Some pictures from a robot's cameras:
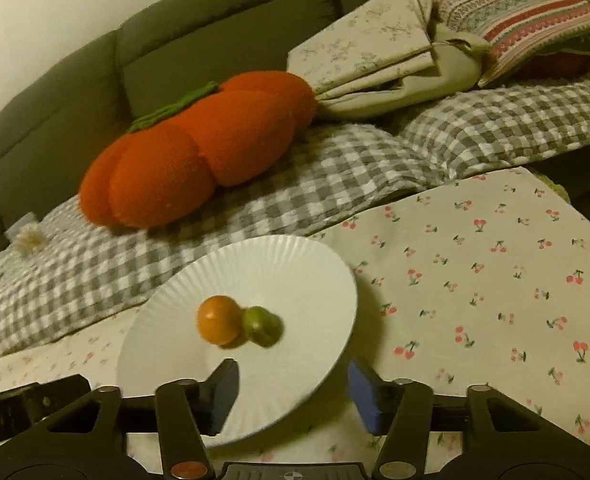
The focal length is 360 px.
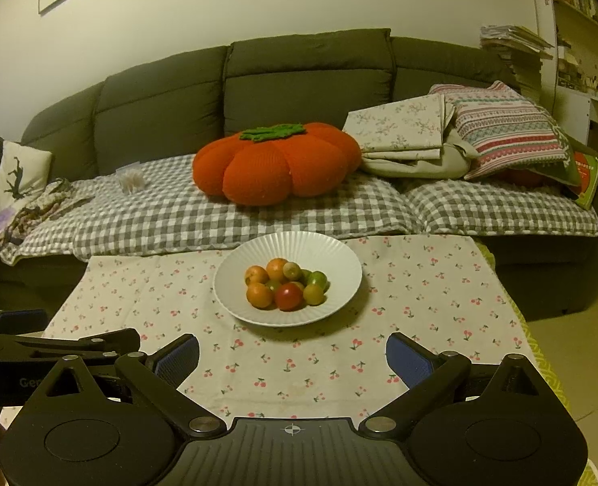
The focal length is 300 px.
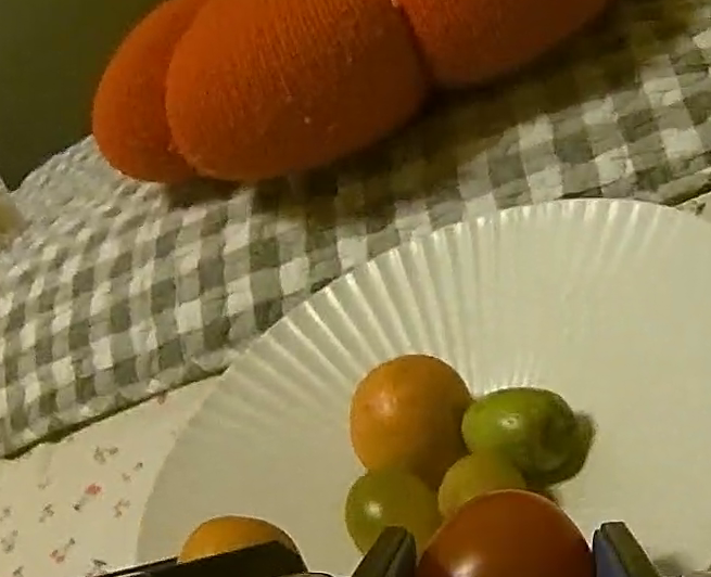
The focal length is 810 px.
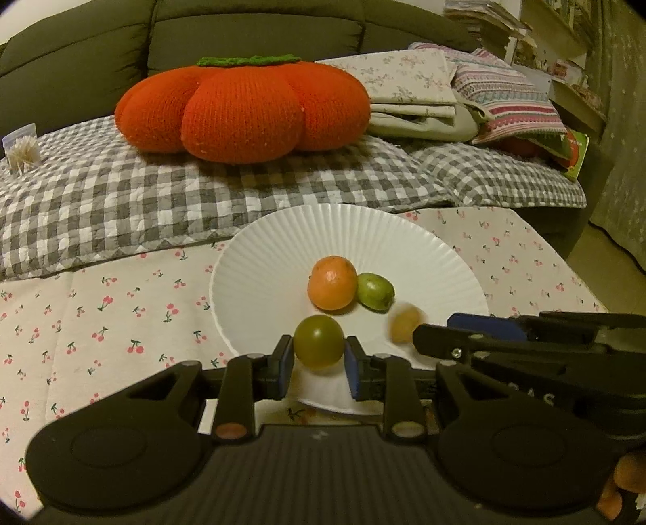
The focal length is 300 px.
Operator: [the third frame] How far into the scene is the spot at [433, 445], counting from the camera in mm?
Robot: 239
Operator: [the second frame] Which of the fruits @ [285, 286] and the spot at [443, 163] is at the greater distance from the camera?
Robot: spot at [443, 163]
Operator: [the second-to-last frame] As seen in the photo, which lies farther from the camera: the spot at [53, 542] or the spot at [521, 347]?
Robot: spot at [53, 542]
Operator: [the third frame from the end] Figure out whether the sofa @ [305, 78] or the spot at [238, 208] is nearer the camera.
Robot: spot at [238, 208]
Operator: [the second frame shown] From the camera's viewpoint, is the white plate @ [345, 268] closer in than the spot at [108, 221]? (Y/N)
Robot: Y.
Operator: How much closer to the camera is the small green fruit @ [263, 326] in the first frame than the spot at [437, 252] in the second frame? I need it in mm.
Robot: 204
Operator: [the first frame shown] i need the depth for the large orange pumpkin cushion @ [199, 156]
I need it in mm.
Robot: 366
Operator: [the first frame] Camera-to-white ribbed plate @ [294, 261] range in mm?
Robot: 311
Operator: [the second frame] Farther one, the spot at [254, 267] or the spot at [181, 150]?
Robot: spot at [181, 150]
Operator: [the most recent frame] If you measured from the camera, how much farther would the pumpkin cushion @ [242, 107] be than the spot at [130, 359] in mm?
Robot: 66
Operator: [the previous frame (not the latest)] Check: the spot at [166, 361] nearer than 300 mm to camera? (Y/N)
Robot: N.
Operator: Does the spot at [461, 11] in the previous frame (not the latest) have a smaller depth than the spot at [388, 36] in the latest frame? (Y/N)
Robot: Y.
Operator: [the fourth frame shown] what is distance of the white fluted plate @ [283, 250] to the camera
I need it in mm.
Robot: 257
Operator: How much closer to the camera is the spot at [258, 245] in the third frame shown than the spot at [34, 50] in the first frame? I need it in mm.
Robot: 426
